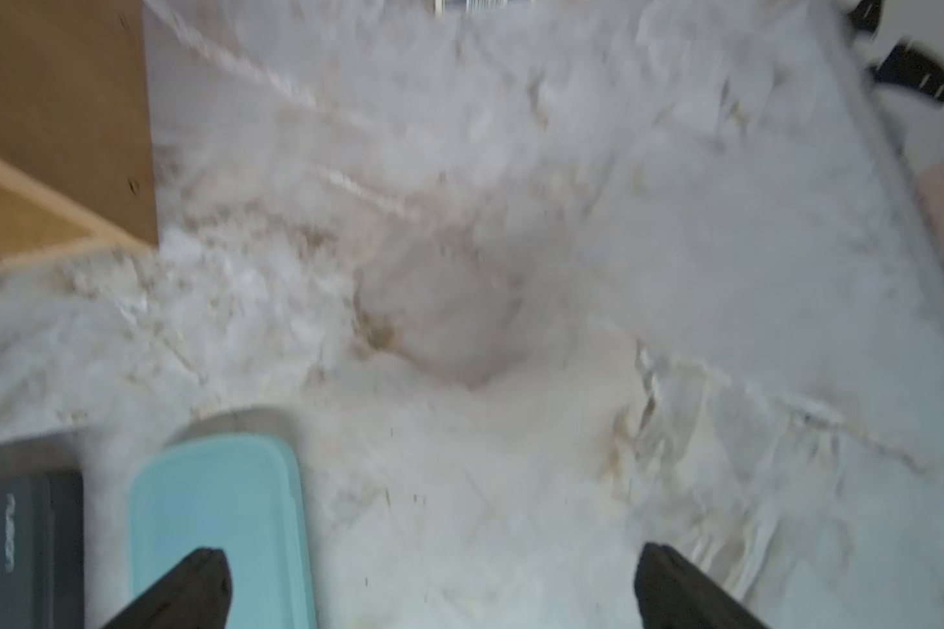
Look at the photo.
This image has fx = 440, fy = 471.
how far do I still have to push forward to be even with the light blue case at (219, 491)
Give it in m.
0.084 m from the fingertips.
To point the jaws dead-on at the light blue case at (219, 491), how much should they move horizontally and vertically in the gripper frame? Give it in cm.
Shift 10.2 cm left and 6.8 cm down.
